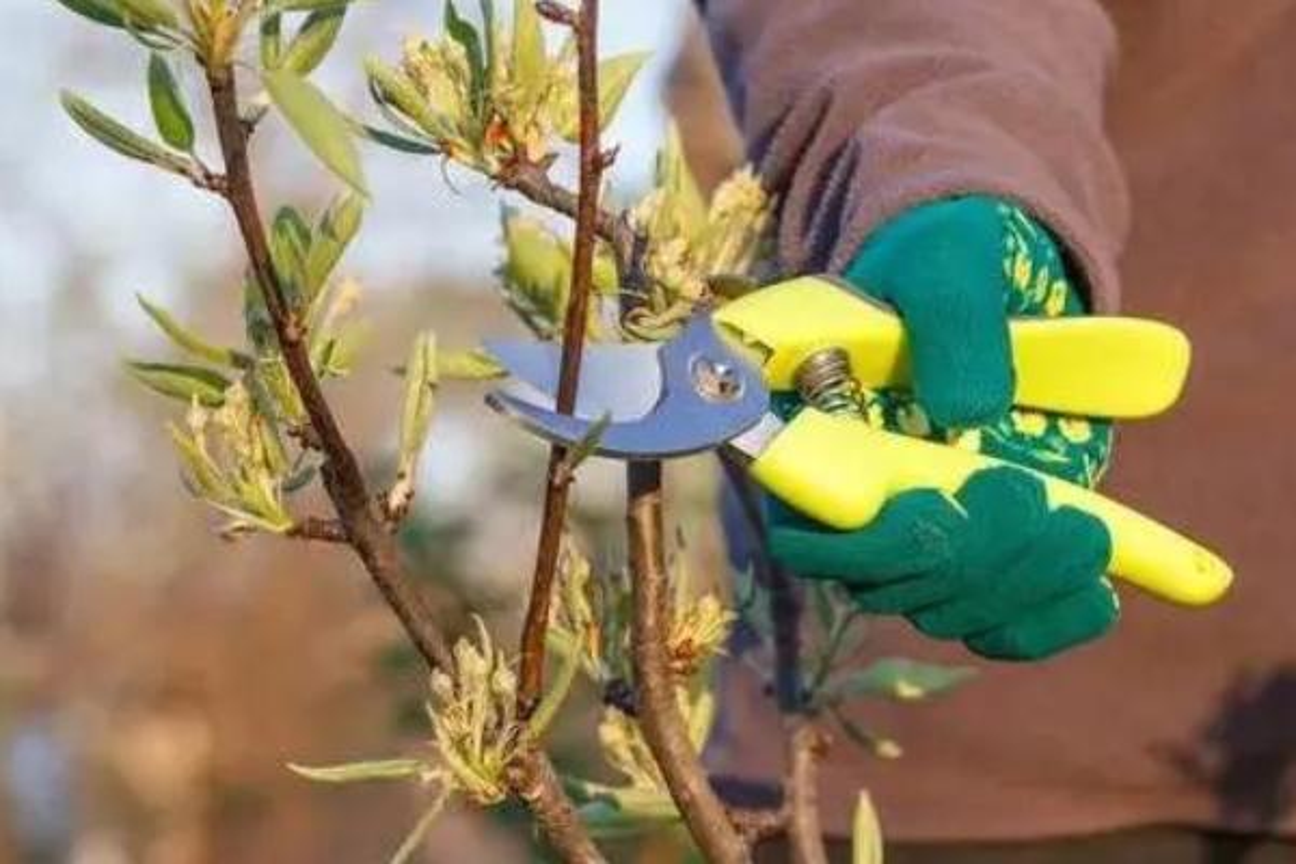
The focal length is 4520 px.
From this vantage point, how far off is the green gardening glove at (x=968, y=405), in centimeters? It's about 117.1 cm away.
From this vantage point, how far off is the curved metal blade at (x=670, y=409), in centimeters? That's 113.4 cm.
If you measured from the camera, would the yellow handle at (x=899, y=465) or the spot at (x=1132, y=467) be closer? Should be the yellow handle at (x=899, y=465).
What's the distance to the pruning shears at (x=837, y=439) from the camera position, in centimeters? Depth: 115.6 cm.
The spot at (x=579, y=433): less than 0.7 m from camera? no
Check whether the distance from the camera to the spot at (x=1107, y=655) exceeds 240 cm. no
